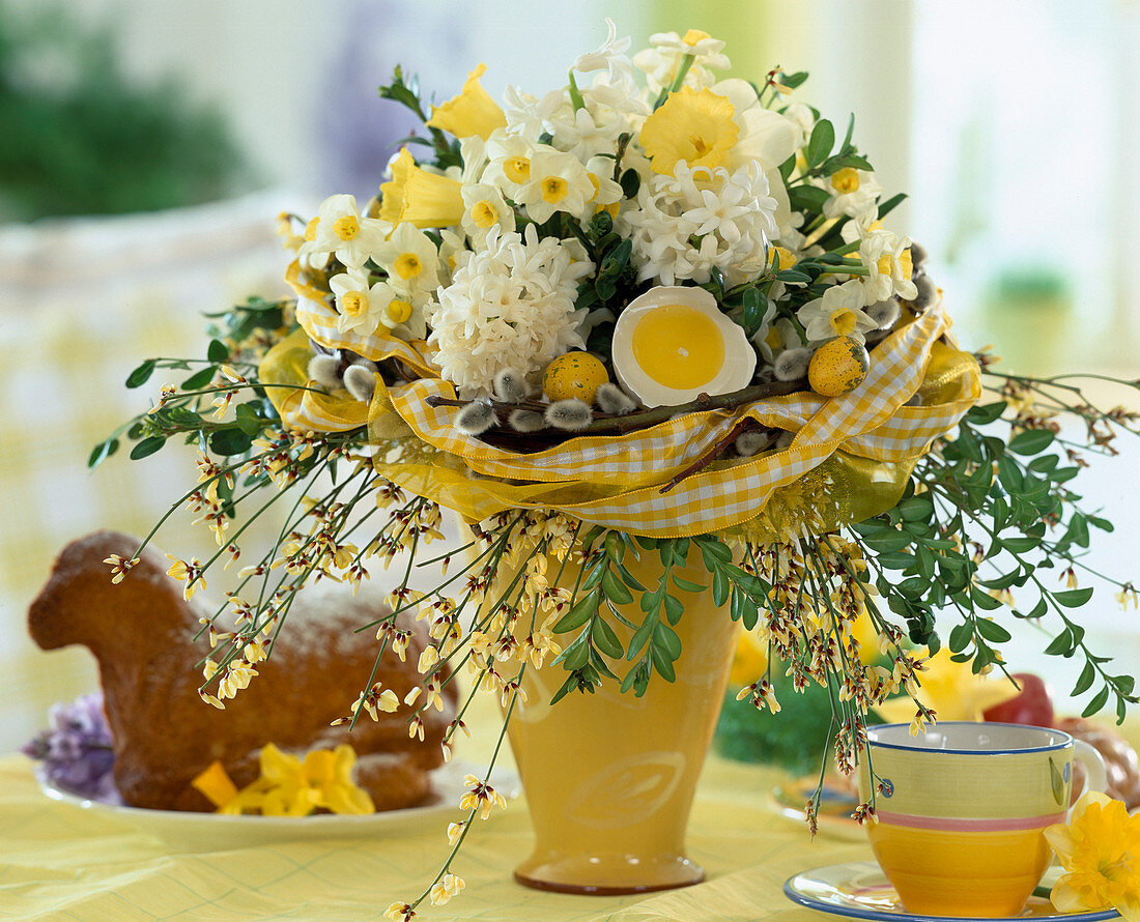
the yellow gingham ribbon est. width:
1.8 inches
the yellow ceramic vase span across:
3.5 inches
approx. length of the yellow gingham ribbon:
10.9 inches
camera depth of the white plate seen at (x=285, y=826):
34.0 inches
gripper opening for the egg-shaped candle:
2.3 inches
